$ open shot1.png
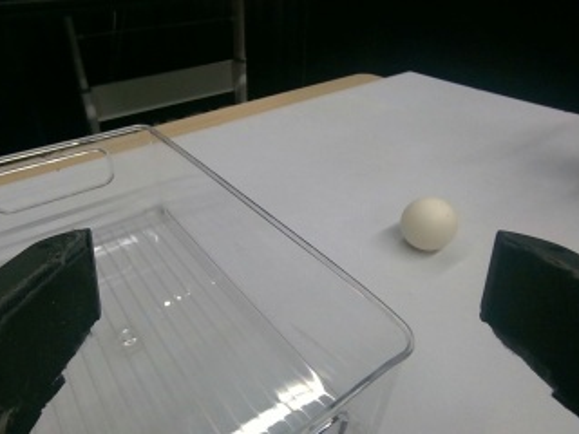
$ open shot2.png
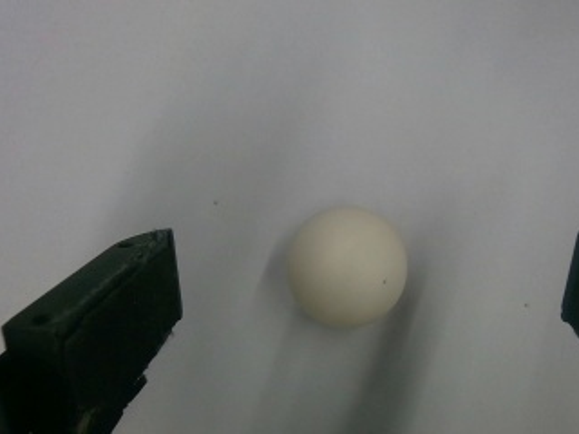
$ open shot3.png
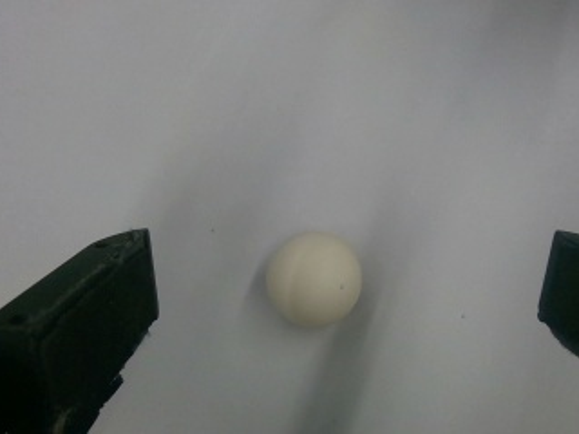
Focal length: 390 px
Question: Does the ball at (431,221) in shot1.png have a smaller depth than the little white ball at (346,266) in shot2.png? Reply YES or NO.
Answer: NO

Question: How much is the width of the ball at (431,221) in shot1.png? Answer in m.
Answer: 0.037

